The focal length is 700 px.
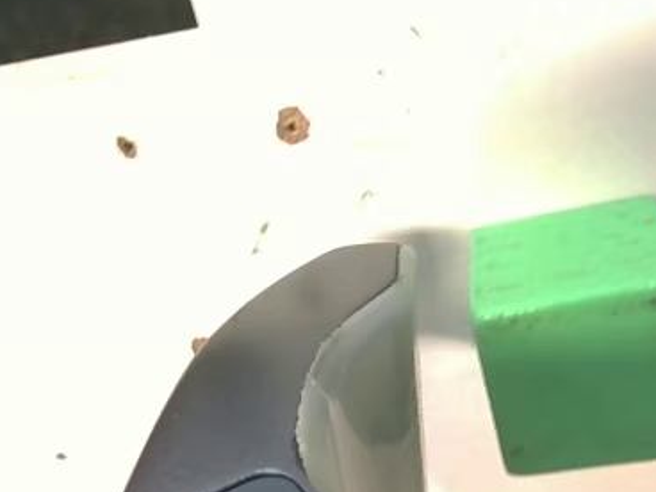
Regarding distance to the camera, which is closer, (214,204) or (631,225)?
(631,225)

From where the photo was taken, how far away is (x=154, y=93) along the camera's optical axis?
159mm

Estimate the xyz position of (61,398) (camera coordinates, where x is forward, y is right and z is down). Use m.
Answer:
(0.201, -0.074, 0.043)

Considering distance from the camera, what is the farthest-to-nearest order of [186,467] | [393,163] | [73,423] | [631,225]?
[73,423]
[393,163]
[631,225]
[186,467]

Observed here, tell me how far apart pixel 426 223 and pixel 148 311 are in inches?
2.97

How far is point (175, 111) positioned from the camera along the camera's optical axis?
160mm

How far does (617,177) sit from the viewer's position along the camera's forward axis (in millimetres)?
147

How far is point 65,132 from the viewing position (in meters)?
0.17

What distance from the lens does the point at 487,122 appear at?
0.15 m

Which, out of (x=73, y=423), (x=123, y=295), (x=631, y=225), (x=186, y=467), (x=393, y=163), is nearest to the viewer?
(x=186, y=467)

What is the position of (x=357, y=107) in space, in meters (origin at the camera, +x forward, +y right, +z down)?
(0.152, 0.007, -0.029)

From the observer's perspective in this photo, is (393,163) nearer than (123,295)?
Yes

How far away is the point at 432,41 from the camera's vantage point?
144 millimetres

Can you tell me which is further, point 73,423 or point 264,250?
point 73,423

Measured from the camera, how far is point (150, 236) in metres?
0.17

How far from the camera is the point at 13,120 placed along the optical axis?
168 mm

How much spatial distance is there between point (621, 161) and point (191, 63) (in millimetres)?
94

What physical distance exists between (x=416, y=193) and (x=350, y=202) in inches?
0.60

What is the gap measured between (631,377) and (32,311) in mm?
149

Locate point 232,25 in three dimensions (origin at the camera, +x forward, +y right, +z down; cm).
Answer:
(15.0, -1.9, -4.5)

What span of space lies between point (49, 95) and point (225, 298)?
0.196 feet

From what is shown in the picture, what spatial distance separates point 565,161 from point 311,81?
57mm

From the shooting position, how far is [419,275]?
16.6 centimetres
